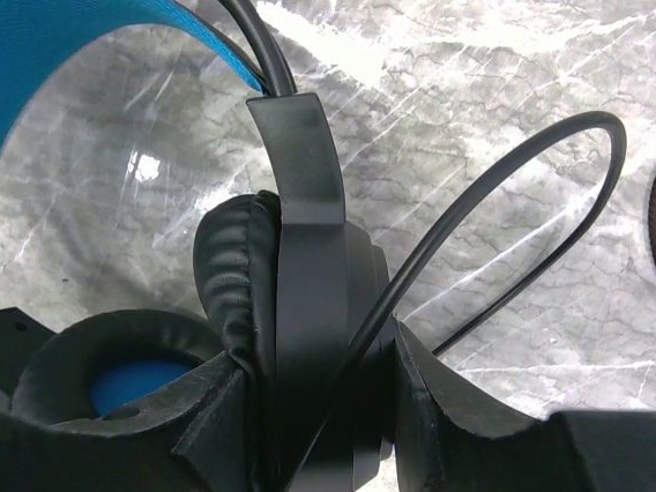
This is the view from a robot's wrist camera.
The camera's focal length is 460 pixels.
If a perception system reported the marble at column 136, row 139's side relative to the gripper in the camera view without error, which side would it report, right or left?
left
Measuring in pixels up from the bottom edge of the photo, is the marble at column 136, row 139 at a greater height than the blue-banded headset at column 298, row 293?
yes
As the camera sees it, on which side, left or right, is the blue-banded headset at column 298, row 293 free to be touched without a sideways swipe also catching the marble at column 136, row 139?
right
In a depth map where nearer surfaces are rendered brighter, which of the marble at column 136, row 139 or the blue-banded headset at column 298, row 293 would appear brighter?
the blue-banded headset
If this photo were rotated 180 degrees, which would then sit nearer the bottom edge, the marble at column 136, row 139 or the blue-banded headset at column 298, row 293?
the marble
